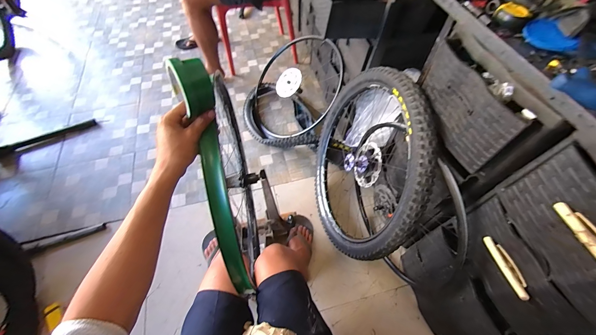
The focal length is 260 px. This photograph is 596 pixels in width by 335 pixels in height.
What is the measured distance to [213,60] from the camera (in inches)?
63.63

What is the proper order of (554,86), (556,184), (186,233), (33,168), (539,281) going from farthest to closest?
(33,168), (186,233), (539,281), (556,184), (554,86)

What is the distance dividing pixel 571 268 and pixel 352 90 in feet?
2.627

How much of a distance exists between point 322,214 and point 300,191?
0.633ft

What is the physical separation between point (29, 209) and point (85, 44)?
140.5cm

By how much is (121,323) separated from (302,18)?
206.9 cm

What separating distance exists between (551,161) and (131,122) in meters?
1.858

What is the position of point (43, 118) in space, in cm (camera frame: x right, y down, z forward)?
(-152.4, -29.5, 153.2)

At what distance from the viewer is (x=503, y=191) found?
1.951ft

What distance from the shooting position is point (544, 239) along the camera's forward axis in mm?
519

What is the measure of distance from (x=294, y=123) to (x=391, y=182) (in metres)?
0.674

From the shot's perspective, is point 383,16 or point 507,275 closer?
point 507,275

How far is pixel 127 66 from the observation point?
182.0cm

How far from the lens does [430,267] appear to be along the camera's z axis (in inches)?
33.68

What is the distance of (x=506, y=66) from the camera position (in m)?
0.508

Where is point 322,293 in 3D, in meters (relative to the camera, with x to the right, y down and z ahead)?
(0.100, 0.522, 1.055)

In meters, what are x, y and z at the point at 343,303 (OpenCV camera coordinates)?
(0.184, 0.547, 1.029)

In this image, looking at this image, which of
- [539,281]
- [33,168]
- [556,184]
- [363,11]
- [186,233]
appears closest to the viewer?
[556,184]

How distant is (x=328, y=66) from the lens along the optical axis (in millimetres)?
1467

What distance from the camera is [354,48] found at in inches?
45.54

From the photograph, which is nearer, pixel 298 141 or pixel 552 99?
pixel 552 99

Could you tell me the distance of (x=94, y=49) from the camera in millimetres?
1911

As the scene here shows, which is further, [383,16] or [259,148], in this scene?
[259,148]
